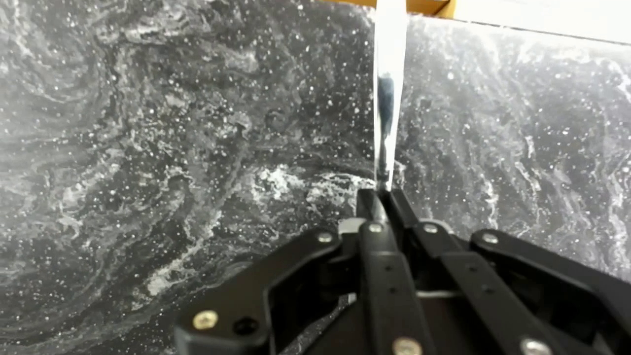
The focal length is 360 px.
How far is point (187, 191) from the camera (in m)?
0.210
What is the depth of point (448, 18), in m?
0.193
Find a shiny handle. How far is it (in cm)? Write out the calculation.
Location: (391, 21)
Edges: (373, 94), (401, 96)
Size in pixels = sqrt((401 - 373)**2 + (96 - 94)**2) = 28 px
Physical size ~ 1.1 cm
Depth = focal length * physical size / size in pixels = 360 * 1.1 / 28 = 14.1 cm
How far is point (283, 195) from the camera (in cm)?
20.9
